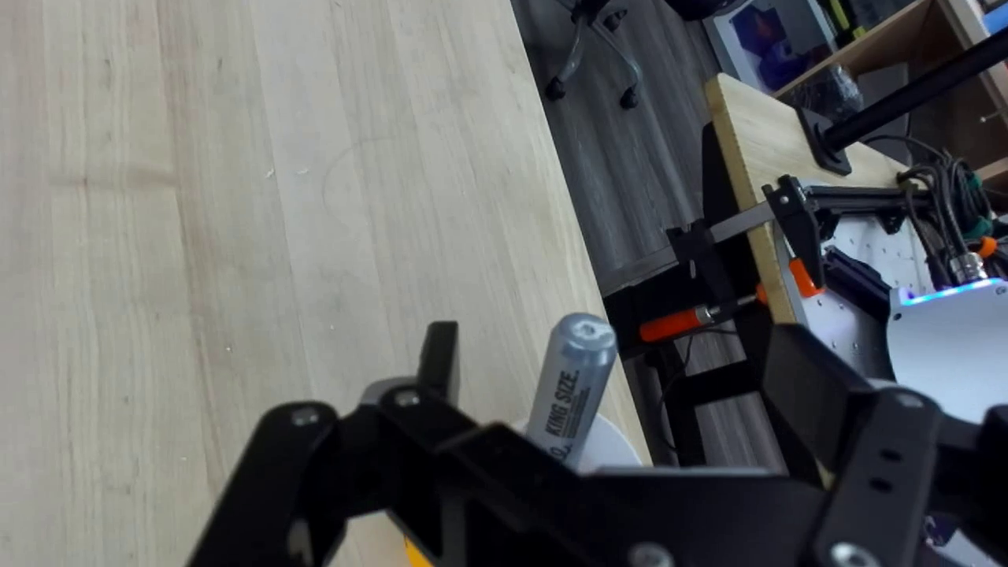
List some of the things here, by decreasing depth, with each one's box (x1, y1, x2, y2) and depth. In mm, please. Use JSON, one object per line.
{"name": "wooden workbench", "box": [706, 74, 906, 323], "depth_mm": 609}
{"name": "black metal pole", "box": [821, 28, 1008, 153], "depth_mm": 579}
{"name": "wooden workbench", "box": [0, 0, 602, 567], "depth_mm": 253}
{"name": "white round container", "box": [512, 414, 642, 475], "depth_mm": 220}

